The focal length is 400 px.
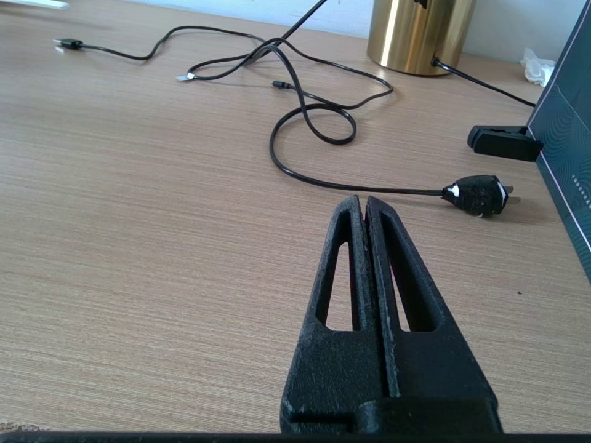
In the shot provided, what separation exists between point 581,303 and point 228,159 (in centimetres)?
28.1

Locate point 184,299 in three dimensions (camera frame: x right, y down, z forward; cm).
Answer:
(-6.2, 4.4, 23.0)

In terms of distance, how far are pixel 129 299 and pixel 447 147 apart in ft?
1.007

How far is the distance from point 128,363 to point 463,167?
0.307 meters

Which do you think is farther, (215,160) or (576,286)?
(215,160)

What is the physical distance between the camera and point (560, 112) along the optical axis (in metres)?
0.341

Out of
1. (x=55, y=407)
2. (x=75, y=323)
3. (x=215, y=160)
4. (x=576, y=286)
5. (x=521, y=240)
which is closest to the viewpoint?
(x=55, y=407)

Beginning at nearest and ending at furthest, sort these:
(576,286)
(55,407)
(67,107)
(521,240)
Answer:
(55,407)
(576,286)
(521,240)
(67,107)

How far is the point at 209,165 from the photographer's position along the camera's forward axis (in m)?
0.328

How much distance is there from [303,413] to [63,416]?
0.165 meters

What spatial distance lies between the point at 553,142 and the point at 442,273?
199 millimetres

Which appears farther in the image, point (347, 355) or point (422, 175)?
point (422, 175)

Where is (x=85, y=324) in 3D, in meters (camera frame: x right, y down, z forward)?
(-0.109, 0.054, 0.216)

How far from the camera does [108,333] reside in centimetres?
21.2

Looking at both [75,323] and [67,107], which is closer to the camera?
[75,323]

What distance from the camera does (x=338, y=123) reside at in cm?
39.7

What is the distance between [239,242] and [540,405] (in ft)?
0.644

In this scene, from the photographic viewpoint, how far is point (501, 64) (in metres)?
0.563

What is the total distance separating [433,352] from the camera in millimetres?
71

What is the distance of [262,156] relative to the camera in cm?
34.3

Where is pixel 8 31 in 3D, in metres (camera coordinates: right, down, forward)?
(-0.336, -0.224, 0.496)

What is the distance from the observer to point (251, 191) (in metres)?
0.308

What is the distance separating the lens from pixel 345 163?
0.346m
